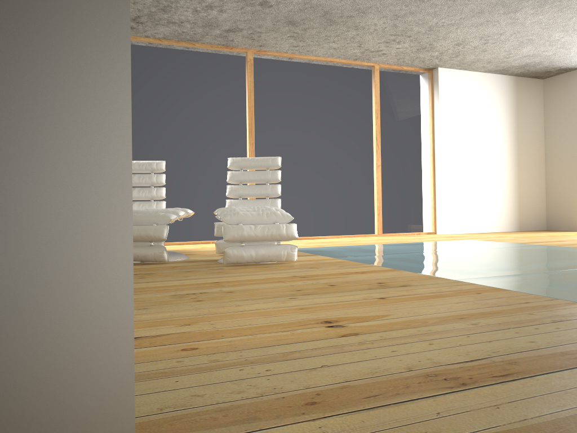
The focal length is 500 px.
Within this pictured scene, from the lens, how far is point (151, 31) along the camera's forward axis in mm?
5663

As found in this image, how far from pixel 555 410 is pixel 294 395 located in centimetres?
53

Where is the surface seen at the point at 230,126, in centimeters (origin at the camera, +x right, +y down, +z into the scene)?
(-72, -94, 626)

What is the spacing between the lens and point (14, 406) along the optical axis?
47 centimetres

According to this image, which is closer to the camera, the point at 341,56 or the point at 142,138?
the point at 142,138

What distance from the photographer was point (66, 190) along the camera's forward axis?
0.50 metres

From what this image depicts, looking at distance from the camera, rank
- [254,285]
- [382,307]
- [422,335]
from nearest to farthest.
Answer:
[422,335], [382,307], [254,285]

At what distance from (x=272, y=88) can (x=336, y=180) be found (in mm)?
1499

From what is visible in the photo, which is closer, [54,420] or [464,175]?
[54,420]

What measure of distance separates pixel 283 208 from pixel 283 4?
2.57 m

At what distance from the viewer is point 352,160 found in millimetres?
6916

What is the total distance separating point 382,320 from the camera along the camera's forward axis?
5.99ft

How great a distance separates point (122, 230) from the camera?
1.69ft

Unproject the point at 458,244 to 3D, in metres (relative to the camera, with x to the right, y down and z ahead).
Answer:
(1.81, 0.46, 5.29)

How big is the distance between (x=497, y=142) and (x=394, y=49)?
249cm

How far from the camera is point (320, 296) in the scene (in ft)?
7.66

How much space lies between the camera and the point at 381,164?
7.09 metres

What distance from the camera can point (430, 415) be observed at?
3.25 feet

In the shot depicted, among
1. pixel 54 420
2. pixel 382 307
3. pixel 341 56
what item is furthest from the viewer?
pixel 341 56

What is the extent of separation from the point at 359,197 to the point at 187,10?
332 centimetres

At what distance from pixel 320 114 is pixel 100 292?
6396 mm

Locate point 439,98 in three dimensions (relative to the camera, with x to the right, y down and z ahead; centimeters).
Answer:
(221, -151, 732)

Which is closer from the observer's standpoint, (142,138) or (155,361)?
(155,361)
